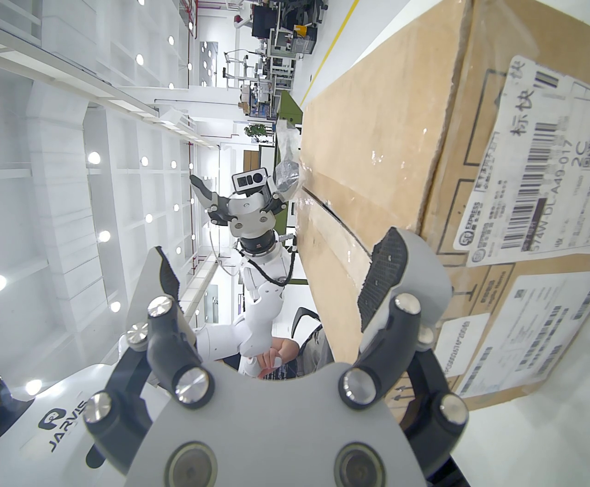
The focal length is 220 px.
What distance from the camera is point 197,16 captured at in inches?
220.03

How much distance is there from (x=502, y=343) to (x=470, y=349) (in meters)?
0.02

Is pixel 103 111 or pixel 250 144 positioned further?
pixel 250 144

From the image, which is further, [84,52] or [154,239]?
[154,239]

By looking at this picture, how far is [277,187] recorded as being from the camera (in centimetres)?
30.4

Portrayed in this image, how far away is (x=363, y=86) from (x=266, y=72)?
6271 millimetres

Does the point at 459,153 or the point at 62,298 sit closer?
the point at 459,153

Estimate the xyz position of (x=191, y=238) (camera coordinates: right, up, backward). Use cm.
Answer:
(-307.4, -15.3, -713.5)

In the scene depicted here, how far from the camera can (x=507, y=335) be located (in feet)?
0.37

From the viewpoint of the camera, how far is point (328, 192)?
0.21 meters

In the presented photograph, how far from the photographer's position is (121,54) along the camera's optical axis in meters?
4.08

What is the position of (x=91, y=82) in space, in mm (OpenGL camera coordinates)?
(-3235, 2533, -3397)

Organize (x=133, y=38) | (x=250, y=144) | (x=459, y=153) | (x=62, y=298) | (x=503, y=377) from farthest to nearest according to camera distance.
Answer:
(x=250, y=144) > (x=133, y=38) > (x=62, y=298) > (x=503, y=377) > (x=459, y=153)

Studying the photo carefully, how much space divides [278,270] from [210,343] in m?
0.31

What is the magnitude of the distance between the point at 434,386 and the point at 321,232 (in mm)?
181

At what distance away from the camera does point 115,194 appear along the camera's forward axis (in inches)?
177.12

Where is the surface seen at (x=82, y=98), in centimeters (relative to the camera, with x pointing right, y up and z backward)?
(-369.1, 246.2, -372.1)

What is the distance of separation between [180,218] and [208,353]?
22.591 feet

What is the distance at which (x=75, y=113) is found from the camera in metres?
3.65

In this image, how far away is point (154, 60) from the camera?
193.75 inches

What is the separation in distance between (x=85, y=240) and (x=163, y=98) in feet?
12.05

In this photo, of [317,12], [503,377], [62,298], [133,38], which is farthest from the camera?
[133,38]

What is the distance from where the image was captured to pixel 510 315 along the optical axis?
0.11m
